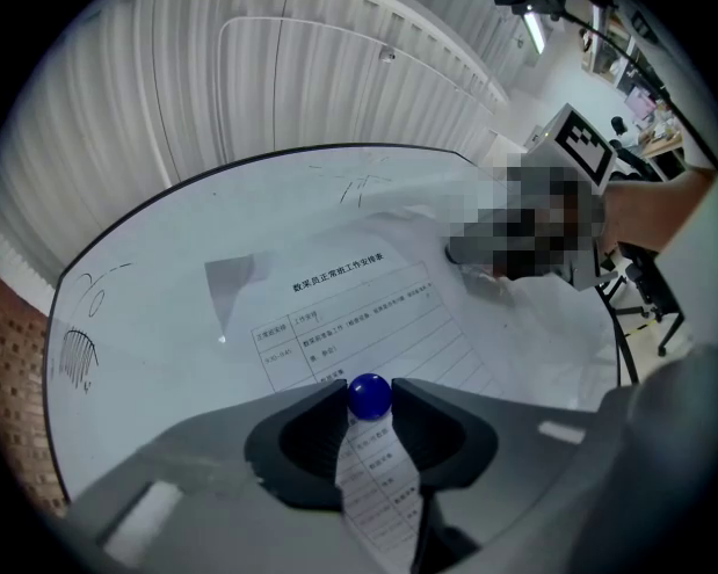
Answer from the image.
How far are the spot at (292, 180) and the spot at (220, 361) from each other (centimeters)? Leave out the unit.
22.4

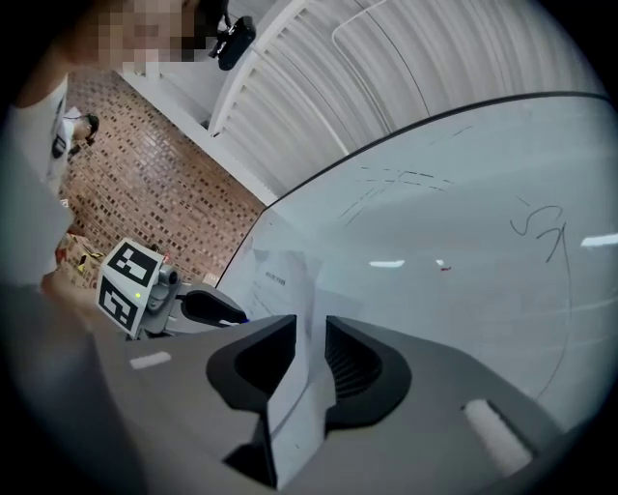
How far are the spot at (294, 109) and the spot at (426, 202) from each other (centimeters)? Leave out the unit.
164.7

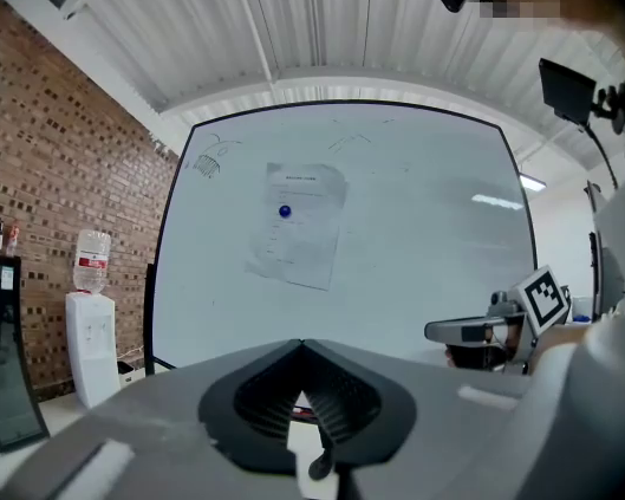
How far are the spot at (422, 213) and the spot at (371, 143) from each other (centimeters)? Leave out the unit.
22.9

